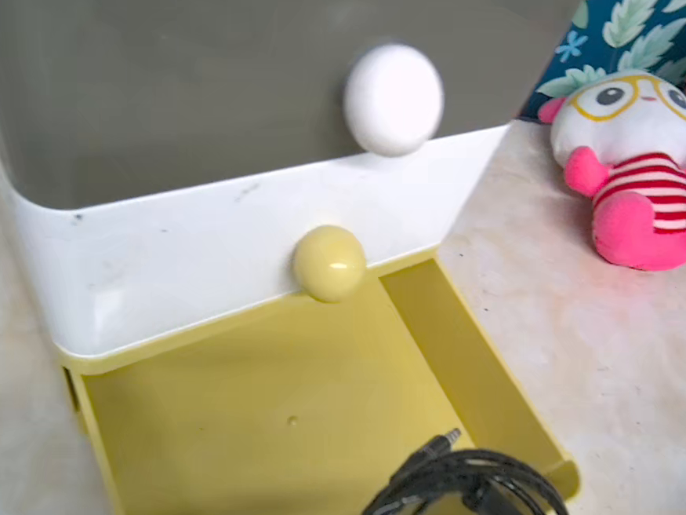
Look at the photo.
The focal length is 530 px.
Input: From what you can see, is the white knob located at 396,100 narrow enough to fit between fingers opened to 0.04 m? Yes or no?
Output: Yes.
Input: What should the robot do to move the white knob located at 396,100 to where the yellow knob located at 328,253 is? Give the distances along the camera's left/right, up/down and forward/back.
Output: Left by 0.021 m, then down by 0.032 m, then forward by 0.055 m.
Input: Is the 0.013 m opening of the gripper too small for the yellow knob located at 328,253? Yes or no?
Output: Yes.
